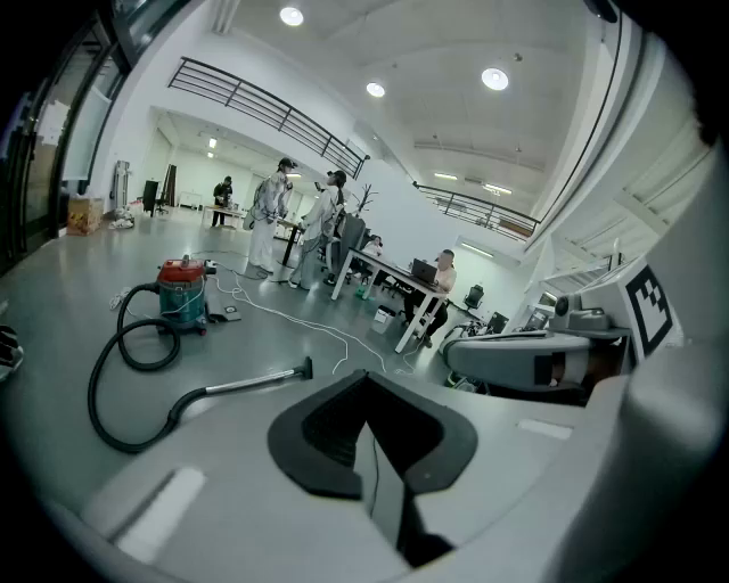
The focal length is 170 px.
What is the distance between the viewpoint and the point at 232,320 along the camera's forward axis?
1.137 meters

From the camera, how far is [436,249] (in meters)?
4.055

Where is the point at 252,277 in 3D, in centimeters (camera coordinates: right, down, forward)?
(-140.2, -14.4, 193.5)

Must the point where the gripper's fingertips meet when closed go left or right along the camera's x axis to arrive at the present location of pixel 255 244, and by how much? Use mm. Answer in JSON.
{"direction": "left", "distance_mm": 1543}

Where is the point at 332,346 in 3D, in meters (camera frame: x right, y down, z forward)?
(-0.271, 0.493, 1.401)

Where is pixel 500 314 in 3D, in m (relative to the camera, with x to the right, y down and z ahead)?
(4.885, 0.939, 5.177)

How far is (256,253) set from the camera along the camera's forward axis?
2.219m

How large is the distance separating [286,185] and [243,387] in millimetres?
2512

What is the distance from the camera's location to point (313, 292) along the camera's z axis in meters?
2.334

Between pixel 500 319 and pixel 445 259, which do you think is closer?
pixel 445 259

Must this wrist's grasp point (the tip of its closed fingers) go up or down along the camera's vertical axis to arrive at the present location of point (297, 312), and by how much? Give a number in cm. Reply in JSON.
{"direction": "down", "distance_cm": 18.9}

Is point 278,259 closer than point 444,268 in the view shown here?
No

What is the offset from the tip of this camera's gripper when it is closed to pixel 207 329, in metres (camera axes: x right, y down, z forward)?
(-1.091, 0.232, 0.824)

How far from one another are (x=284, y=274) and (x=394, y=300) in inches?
90.26

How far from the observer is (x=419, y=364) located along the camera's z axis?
1.655m

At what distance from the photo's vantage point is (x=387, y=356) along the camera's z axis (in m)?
1.583

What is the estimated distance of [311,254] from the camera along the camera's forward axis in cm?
209.2

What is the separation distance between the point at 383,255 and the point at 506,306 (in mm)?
4780

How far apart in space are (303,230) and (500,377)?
2258mm

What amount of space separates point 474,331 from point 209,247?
4.237 m

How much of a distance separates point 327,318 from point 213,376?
1.212m

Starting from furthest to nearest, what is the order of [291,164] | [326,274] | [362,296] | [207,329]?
[326,274], [362,296], [291,164], [207,329]

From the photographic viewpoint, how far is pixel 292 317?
154.8 centimetres

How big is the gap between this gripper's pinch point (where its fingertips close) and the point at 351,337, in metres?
1.613

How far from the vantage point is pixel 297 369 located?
0.964 metres

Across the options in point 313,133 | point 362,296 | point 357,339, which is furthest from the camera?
point 313,133
